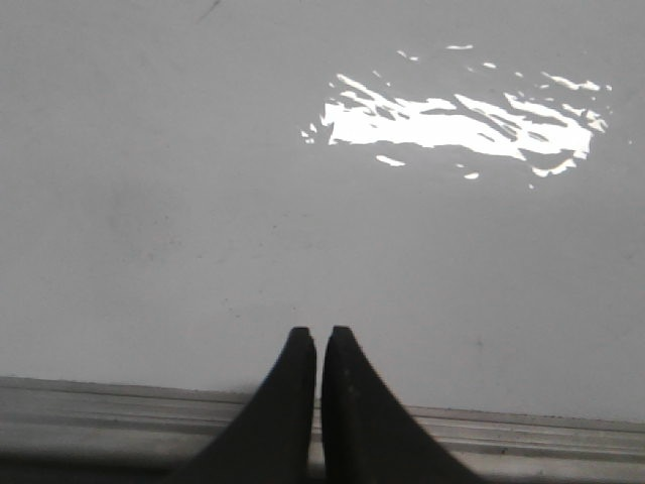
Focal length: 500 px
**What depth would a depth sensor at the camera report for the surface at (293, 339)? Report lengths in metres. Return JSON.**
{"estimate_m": 0.105}

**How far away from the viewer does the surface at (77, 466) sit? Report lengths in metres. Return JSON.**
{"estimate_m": 0.130}

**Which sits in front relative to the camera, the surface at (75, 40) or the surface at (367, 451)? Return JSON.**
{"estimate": "surface at (367, 451)"}

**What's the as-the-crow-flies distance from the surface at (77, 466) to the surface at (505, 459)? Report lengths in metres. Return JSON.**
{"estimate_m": 0.119}

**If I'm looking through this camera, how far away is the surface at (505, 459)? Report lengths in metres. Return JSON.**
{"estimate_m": 0.147}

